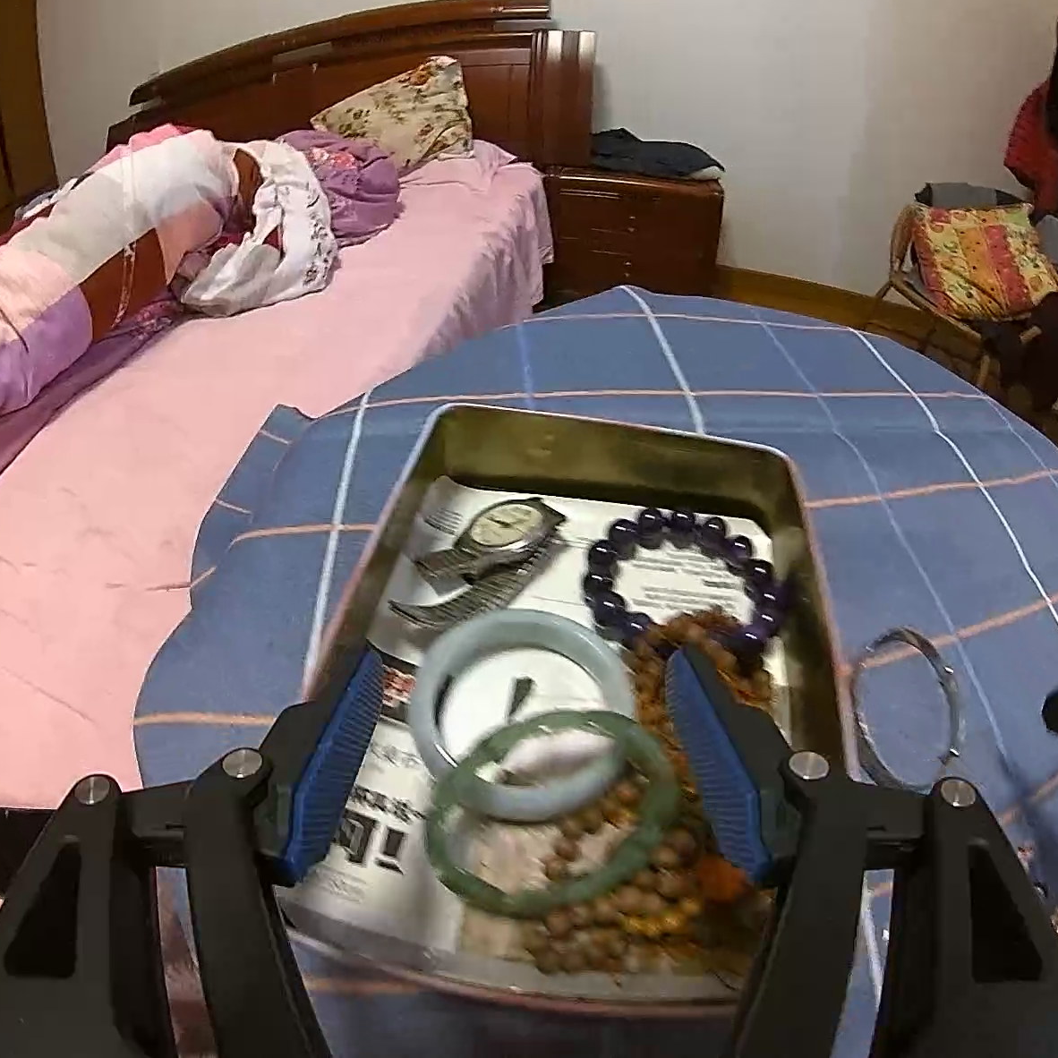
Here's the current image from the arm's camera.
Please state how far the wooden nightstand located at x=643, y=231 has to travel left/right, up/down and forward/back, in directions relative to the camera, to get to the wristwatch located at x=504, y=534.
left 0.368 m, then down 0.845 m, then back 1.245 m
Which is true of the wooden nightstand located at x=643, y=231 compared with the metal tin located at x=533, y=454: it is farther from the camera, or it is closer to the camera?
farther
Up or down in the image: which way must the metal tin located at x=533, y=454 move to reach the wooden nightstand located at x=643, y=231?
up
